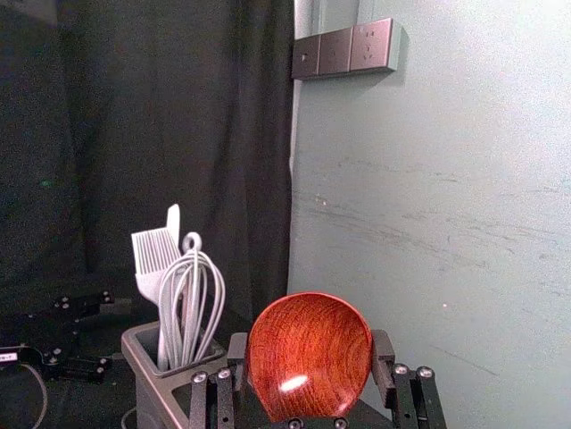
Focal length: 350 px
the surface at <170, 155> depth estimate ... 817 millimeters
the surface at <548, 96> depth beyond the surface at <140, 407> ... 244 millimeters
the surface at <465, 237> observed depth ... 629 millimeters
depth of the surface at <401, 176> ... 708 millimeters
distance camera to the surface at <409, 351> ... 732 millimeters
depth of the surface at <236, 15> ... 815 millimeters
